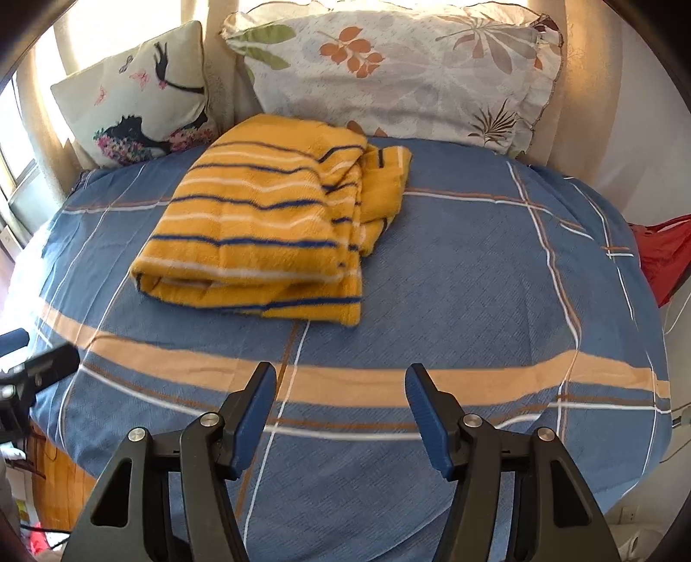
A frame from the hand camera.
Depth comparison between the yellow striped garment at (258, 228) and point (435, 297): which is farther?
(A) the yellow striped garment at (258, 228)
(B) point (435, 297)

B

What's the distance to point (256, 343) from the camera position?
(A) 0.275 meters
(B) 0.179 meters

B

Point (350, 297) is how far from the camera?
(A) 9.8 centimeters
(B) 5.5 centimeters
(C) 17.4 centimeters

C

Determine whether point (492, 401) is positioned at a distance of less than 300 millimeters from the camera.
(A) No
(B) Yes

B

